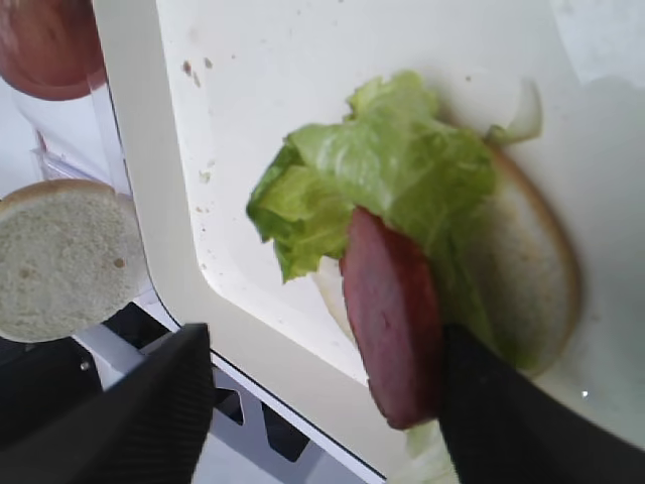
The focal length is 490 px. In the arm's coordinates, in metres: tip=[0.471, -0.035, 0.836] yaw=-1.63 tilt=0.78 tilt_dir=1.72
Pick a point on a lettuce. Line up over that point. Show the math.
Lettuce: pixel (419, 171)
Spot straight below the gripper: (357, 337)
Gap right in the image ≈ 0.004 m
Gap up in the image ≈ 0.044 m
Image right, in the arm's axes = (cos(yaw), sin(yaw)) = (cos(-1.63), sin(-1.63)) = (-0.059, -0.998)
Image up, in the arm's axes = (-sin(yaw), cos(yaw)) = (0.998, -0.059)
Move = gap right * image right + gap up * image up = 0.004 * (-0.059, -0.998) + 0.044 * (0.998, -0.059) = (0.044, -0.007) m
Goal = tip + move = (0.471, -0.035) + (0.044, -0.007) = (0.515, -0.042) m
Length of the move = sqrt(0.044^2 + (-0.007)^2) = 0.045 m
Lined up to begin with (within 0.02 m)? 0.045 >= 0.02, so no
